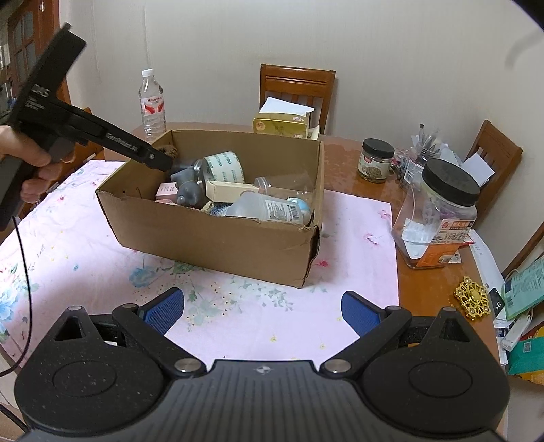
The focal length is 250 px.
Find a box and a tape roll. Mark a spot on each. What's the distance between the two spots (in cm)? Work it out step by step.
Box: pixel (288, 124), depth ≈ 55.6 cm
Tape roll: pixel (223, 166), depth ≈ 38.3 cm
Gap across the image ≈ 19.2 cm
Depth gap = 55.6 - 38.3 = 17.3 cm
Distance = √(gap across the image² + depth gap²) = √(19.2² + 17.3²) = 25.8 cm
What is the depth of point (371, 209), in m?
0.432
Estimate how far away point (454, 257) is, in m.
0.347
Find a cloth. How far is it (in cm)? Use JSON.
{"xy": [233, 317], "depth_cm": 28.3}
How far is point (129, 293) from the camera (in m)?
0.297
